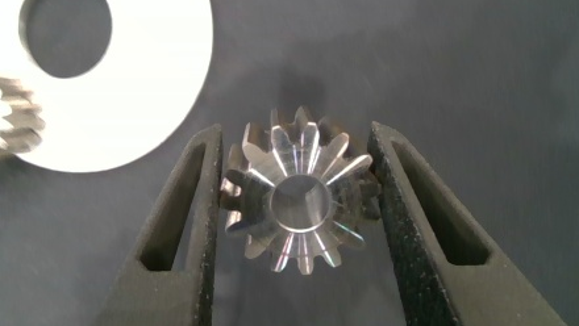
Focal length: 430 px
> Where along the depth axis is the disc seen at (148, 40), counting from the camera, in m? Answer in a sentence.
From the lens, the disc seen at (148, 40) is about 0.197 m away.
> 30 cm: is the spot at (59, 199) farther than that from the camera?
No.
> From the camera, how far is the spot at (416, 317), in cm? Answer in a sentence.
Measured from the camera, the spot at (416, 317) is 8.8 cm away.
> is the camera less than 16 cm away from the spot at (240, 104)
No.
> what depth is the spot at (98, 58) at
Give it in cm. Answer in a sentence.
In camera coordinates, the spot at (98, 58) has a depth of 20.1 cm.
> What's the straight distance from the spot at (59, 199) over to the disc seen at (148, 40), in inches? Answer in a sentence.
The distance separating the spot at (59, 199) and the disc seen at (148, 40) is roughly 3.7 in.
